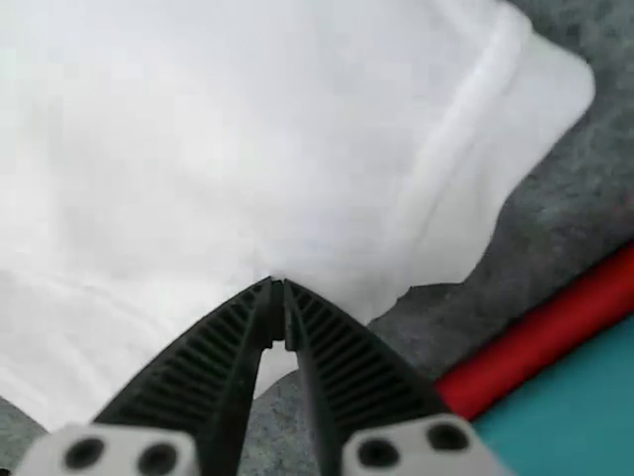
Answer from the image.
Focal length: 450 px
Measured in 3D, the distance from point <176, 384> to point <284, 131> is 0.065m.
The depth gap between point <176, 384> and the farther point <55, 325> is 0.069m.
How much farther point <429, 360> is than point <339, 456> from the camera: 0.073m.
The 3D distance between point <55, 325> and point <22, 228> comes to 0.040m.
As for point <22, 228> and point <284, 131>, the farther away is point <22, 228>.
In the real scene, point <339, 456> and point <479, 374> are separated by 0.076m, point to point.
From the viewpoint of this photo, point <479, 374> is 0.138m away.
